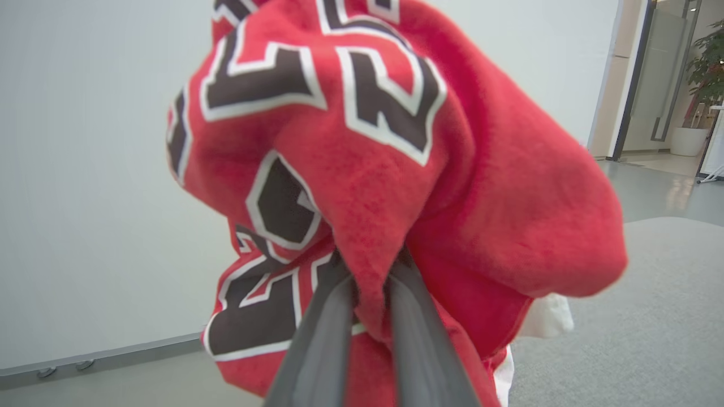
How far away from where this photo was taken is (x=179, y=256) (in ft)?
2.013

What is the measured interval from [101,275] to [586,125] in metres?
1.368

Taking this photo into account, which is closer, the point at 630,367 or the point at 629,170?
the point at 630,367

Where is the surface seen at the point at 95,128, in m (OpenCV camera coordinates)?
(-0.495, -0.138, 0.490)

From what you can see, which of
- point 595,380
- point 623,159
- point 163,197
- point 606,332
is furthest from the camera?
point 623,159

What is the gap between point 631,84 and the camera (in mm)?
2543

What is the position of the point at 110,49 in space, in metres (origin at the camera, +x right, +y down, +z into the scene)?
(-0.445, -0.269, 0.460)

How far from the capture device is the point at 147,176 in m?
0.544

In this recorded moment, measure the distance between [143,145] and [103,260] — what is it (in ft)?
0.882

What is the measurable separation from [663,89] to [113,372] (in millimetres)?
4645

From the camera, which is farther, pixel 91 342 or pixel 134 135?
pixel 91 342

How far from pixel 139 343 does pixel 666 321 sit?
99.9 centimetres

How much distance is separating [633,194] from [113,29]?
9.303 feet

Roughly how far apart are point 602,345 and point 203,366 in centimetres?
75.9

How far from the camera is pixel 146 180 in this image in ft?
1.789

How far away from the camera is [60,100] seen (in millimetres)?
458

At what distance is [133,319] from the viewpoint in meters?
0.623

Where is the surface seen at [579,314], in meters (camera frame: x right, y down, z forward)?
(0.268, 0.139, 0.332)

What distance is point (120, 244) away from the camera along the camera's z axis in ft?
1.855

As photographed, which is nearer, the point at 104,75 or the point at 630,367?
the point at 630,367

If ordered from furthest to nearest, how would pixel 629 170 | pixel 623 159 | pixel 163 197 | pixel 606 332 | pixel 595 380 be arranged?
1. pixel 623 159
2. pixel 629 170
3. pixel 163 197
4. pixel 606 332
5. pixel 595 380

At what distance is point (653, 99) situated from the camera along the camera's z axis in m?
2.773

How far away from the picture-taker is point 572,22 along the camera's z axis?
2.344 feet
